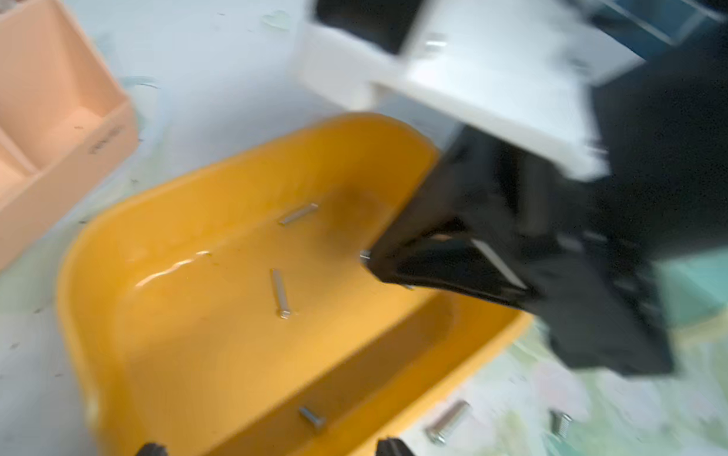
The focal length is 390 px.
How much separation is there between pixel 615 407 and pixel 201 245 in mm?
294

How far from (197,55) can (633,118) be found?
13.96 inches

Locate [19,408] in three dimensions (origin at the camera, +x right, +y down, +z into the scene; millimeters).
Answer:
(-189, 94, 183)

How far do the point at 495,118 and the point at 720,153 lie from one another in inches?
1.97

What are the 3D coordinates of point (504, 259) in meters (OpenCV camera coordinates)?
(0.043, 0.009, 0.141)

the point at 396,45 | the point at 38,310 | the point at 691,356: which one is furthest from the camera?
the point at 691,356

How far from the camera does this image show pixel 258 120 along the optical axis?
0.339 metres

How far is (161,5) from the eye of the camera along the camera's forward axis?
1.258 feet

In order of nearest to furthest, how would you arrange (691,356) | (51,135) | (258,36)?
(51,135), (691,356), (258,36)

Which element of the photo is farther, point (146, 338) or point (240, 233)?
point (240, 233)

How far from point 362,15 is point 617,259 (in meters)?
0.092

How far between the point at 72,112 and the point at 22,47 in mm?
66

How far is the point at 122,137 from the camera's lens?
0.254 meters

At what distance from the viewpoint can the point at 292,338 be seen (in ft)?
0.822

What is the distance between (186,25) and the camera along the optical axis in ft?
1.242

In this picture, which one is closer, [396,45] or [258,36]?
[396,45]

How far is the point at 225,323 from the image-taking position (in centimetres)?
24.0

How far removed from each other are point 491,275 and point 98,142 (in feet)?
0.805

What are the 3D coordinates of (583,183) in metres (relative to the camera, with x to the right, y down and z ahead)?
(0.060, -0.012, 0.130)

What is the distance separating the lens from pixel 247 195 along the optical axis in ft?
0.854

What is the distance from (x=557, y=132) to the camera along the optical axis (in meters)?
0.119

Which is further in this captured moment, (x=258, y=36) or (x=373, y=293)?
(x=258, y=36)

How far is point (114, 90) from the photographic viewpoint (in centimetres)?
25.5
